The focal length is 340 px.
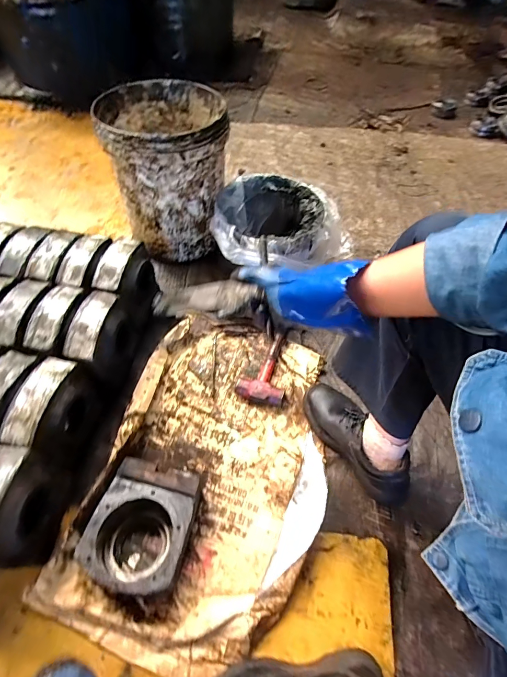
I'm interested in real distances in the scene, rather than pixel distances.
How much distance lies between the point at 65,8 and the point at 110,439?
1.422m

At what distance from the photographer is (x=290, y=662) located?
1.796 feet

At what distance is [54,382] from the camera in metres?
0.589

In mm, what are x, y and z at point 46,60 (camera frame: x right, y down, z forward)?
(-761, -1021, 1268)

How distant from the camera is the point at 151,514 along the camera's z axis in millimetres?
628

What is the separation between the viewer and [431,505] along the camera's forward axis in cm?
66.8

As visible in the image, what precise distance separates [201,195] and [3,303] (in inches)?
18.85

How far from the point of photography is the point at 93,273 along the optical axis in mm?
732

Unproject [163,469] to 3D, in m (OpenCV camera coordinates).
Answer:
(-0.176, 0.255, 0.670)

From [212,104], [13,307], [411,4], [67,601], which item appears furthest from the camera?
[411,4]

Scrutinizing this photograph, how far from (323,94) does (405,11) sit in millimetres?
662

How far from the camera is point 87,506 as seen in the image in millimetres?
588

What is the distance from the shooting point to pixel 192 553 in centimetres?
60.4

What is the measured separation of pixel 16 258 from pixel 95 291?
0.194m

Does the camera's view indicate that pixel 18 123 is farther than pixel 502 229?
Yes

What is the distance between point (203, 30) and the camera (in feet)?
4.643

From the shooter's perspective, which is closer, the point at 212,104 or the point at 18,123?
the point at 212,104

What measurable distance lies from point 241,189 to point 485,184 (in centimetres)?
87.0

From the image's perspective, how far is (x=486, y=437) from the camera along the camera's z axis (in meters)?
0.225

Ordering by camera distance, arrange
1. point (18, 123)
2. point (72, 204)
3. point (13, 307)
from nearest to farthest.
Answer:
point (13, 307)
point (72, 204)
point (18, 123)

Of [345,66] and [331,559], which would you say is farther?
[345,66]

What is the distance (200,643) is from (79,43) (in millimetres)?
1780

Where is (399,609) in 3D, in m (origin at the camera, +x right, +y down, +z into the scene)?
(0.249, 0.463, 0.589)
